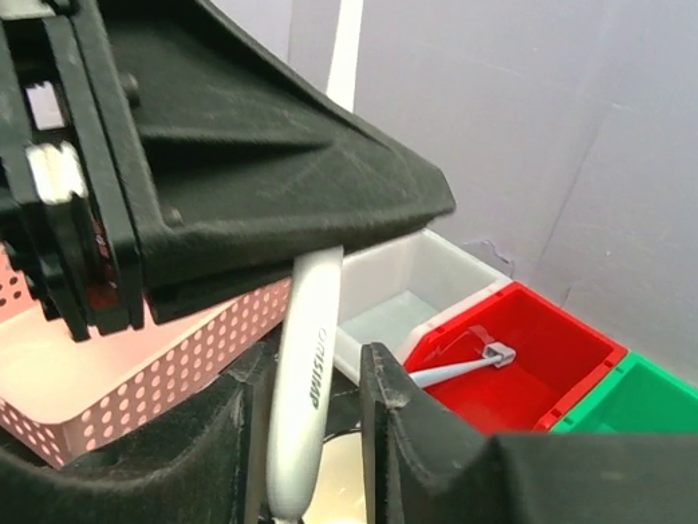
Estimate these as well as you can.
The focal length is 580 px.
When you look at this photo, can you tell me which of the two, the surface at (482,398) or the surface at (252,428), is positioned farther away from the camera that took it?
Answer: surface at (482,398)
From this vantage point, how far off is the surface at (630,259) in m?
Answer: 0.605
Checking: how far is the surface at (541,31) from my camera right now in m?
Answer: 0.586
Need depth of the surface at (591,6) from the camera. (in m)
Answer: 0.553
